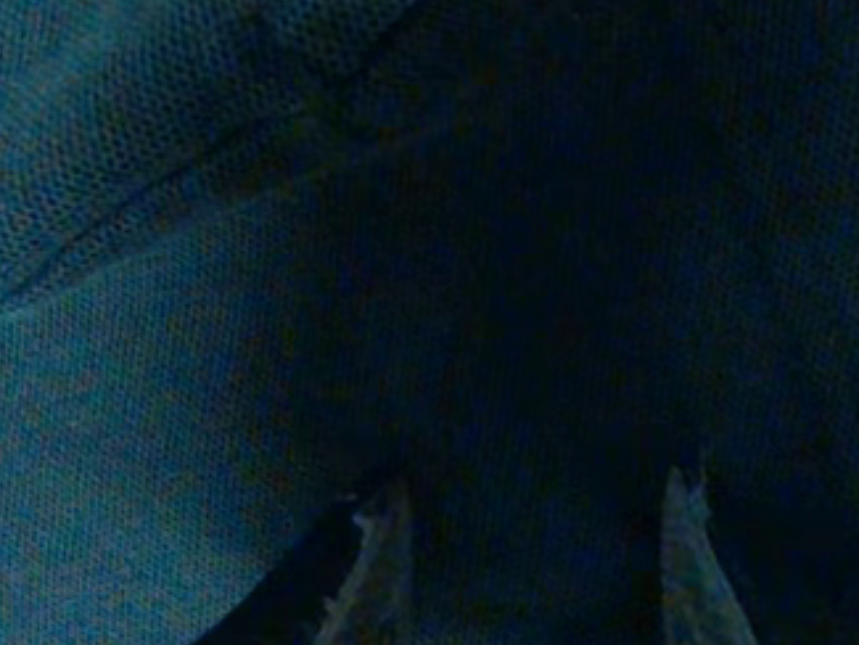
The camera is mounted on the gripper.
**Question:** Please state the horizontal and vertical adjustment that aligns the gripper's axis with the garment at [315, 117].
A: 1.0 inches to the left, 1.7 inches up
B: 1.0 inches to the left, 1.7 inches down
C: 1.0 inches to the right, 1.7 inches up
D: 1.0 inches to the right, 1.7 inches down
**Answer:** A

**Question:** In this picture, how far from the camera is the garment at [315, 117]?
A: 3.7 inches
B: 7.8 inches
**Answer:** A

